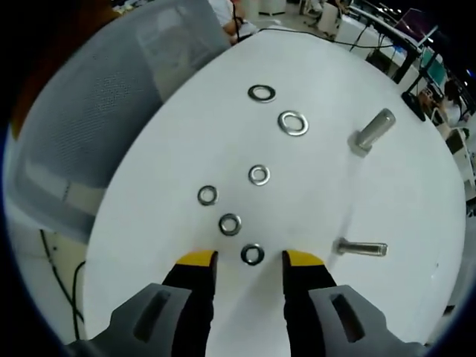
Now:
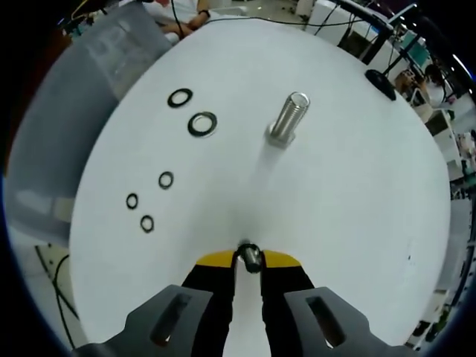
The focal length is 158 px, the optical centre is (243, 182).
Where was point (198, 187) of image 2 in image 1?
[296, 185]
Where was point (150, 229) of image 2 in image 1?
[234, 231]
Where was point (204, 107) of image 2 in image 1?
[291, 106]
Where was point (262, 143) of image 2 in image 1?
[347, 149]
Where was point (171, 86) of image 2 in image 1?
[247, 81]
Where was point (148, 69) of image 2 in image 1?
[211, 61]
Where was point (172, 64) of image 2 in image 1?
[240, 61]
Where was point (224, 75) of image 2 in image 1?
[299, 81]
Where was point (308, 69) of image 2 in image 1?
[362, 88]
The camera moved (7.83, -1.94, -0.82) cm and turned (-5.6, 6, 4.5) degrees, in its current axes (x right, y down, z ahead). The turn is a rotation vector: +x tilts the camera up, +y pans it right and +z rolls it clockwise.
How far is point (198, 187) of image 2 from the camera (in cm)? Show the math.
Same point in image 1: (296, 185)
Lens distortion: small
Without the rotation = (296, 185) rotated by (5.6, -6, -4.5) degrees = (278, 166)
Disparity in x = 278 − 198 = 80 px
Pixels from centre = 278 − 243 = 35 px
Depth = (focal length × move right − pixels from centre × move ahead) ÷ disparity = (158 × 7.83 − 35 × (-0.82)) ÷ 80 = (1237.14 − (-28.7)) ÷ 80 = 1265.84 ÷ 80 = 15.8 cm
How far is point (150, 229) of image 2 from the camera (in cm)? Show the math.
Same point in image 1: (234, 231)
Lens distortion: too large to triangulate
Depth by eye ≈ 13.9 cm
